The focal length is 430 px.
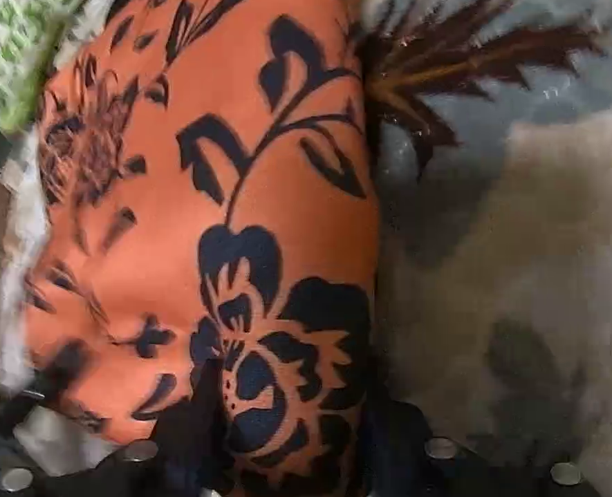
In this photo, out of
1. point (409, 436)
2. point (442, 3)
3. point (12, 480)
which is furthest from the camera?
point (442, 3)

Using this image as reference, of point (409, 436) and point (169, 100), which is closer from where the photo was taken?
point (409, 436)

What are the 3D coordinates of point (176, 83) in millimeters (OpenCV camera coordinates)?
(-47, -61, 144)

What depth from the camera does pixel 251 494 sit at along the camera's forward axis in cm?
9.9

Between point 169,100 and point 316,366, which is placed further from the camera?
point 169,100

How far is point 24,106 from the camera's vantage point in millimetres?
593

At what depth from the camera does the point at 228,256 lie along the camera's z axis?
0.362ft

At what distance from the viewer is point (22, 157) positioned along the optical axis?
593 mm

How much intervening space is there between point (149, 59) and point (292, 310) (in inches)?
5.55

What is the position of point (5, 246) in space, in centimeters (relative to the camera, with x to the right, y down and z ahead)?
(-53.6, -0.6, 62.8)

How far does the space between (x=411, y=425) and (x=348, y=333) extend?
28 millimetres

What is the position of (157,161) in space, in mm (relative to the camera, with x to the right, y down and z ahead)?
(-53, -31, 144)

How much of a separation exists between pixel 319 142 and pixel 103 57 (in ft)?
0.635

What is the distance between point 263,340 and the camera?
0.101m

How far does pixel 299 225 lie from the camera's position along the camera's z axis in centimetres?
10.6

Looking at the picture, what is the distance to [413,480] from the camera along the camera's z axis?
7.4 centimetres

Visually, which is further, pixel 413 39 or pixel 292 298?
pixel 413 39

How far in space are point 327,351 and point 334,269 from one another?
20 mm

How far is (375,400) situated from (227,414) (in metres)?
0.038

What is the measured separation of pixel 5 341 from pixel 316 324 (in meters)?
0.645

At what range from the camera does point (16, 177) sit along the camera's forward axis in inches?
23.75

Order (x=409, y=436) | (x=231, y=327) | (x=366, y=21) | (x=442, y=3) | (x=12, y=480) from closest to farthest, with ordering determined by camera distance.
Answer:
(x=12, y=480) → (x=409, y=436) → (x=231, y=327) → (x=442, y=3) → (x=366, y=21)

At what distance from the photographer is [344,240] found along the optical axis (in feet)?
0.355
